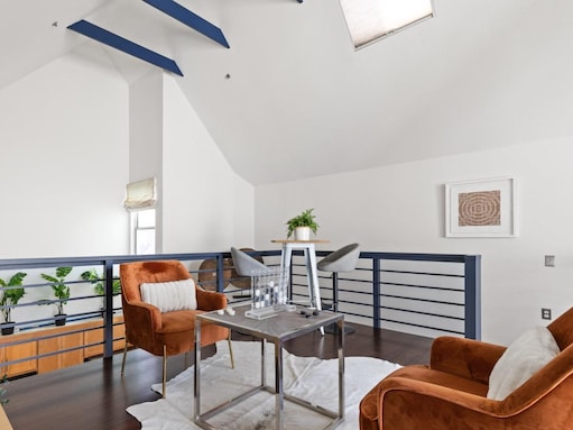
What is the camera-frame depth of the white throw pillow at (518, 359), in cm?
116.7
